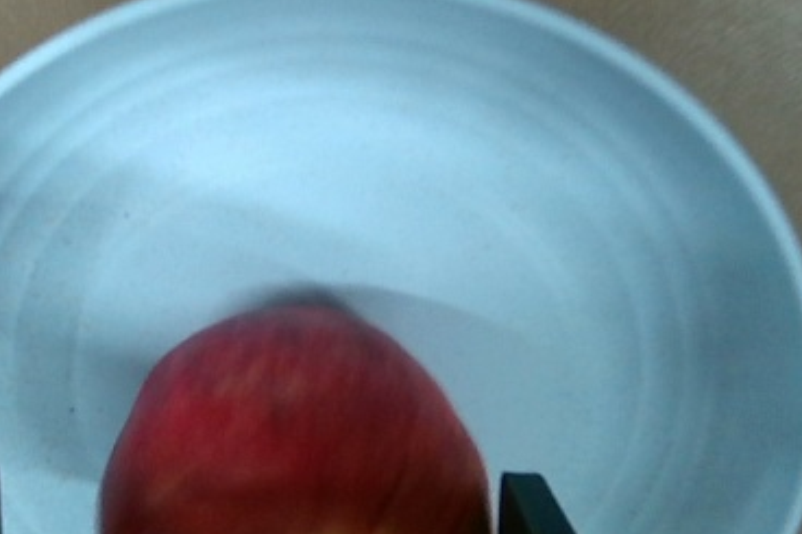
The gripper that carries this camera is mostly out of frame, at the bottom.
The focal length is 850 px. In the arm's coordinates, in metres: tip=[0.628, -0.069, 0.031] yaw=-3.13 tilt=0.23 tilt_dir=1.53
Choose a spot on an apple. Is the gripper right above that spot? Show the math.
Apple: at (293, 517)
Spot straight below the gripper: (250, 520)
Error right in the picture ≈ 0.009 m
Error up in the picture ≈ 0.022 m
Picture right, in the arm's axes = (cos(yaw), sin(yaw)) = (cos(-3.13), sin(-3.13)) = (-1.000, -0.012)
Picture up, in the arm's axes = (-sin(yaw), cos(yaw)) = (0.012, -1.000)
Move = error right * picture right + error up * picture up = 0.009 * (-1.000, -0.012) + 0.022 * (0.012, -1.000) = (-0.009, -0.022) m
New position = tip + move = (0.628, -0.069) + (-0.009, -0.022) = (0.619, -0.091) m
Length of the move = sqrt((-0.009)^2 + (-0.022)^2) = 0.024 m
Lined up (within 0.02 m)? 0.024 >= 0.02, so no
